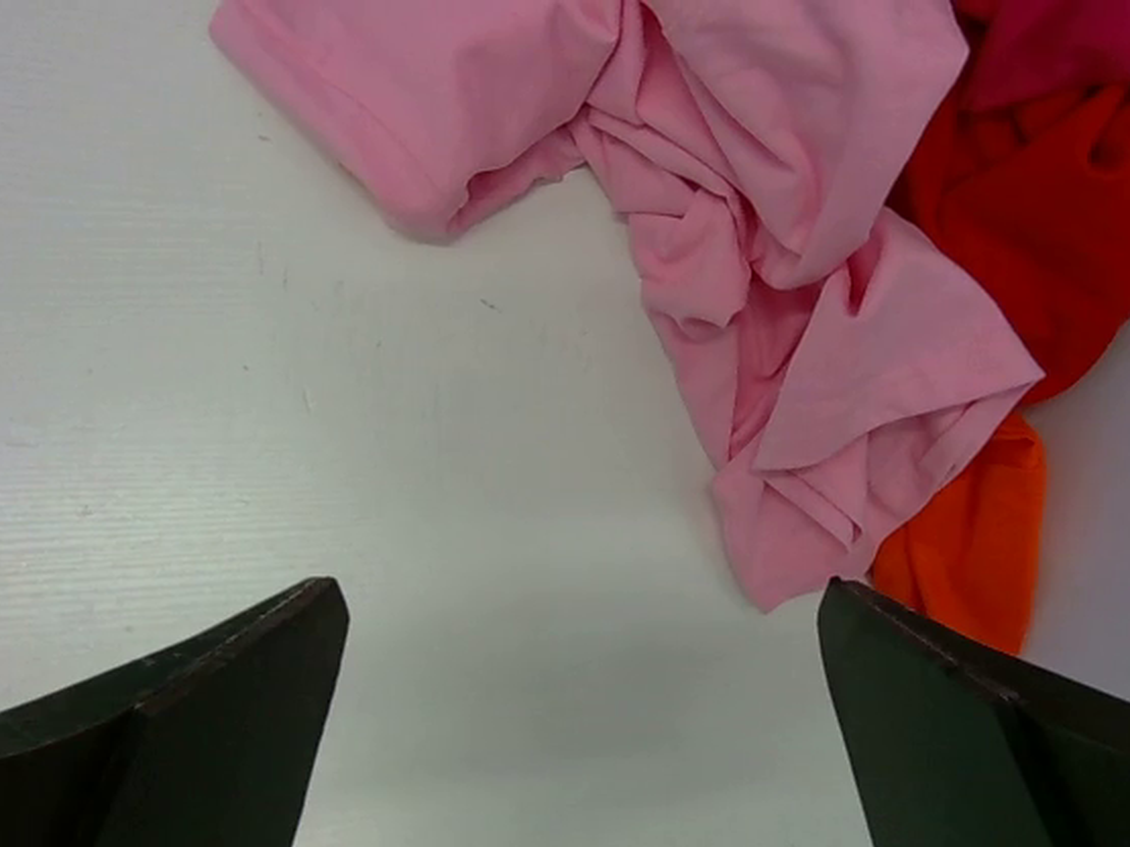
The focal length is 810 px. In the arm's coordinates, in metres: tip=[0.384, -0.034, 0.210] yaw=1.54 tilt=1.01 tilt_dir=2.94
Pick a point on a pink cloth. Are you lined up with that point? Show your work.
Pink cloth: at (848, 367)
Going straight down, the gripper lands at: (456, 594)
Error right in the picture ≈ 0.141 m
Error up in the picture ≈ 0.087 m
Picture right, in the arm's axes = (cos(yaw), sin(yaw)) = (cos(1.54), sin(1.54)) = (0.031, 1.000)
Picture up, in the arm's axes = (-sin(yaw), cos(yaw)) = (-1.000, 0.031)
Move = error right · picture right + error up · picture up = 0.141 · (0.031, 1.000) + 0.087 · (-1.000, 0.031) = (-0.083, 0.144) m
New position = tip + move = (0.384, -0.034) + (-0.083, 0.144) = (0.301, 0.110) m
Distance to move = √((-0.083)² + 0.144²) = 0.166 m
Lined up (within 0.02 m)? 0.166 ≥ 0.02, so no
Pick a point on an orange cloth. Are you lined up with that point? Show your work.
Orange cloth: at (959, 565)
Going straight down, the gripper lands at: (456, 594)
Error right in the picture ≈ 0.243 m
Error up in the picture ≈ 0.013 m
Picture right, in the arm's axes = (cos(yaw), sin(yaw)) = (cos(1.54), sin(1.54)) = (0.031, 1.000)
Picture up, in the arm's axes = (-sin(yaw), cos(yaw)) = (-1.000, 0.031)
Move = error right · picture right + error up · picture up = 0.243 · (0.031, 1.000) + 0.013 · (-1.000, 0.031) = (-0.005, 0.243) m
New position = tip + move = (0.384, -0.034) + (-0.005, 0.243) = (0.379, 0.209) m
Distance to move = √((-0.005)² + 0.243²) = 0.243 m
Lined up (within 0.02 m)? 0.243 ≥ 0.02, so no
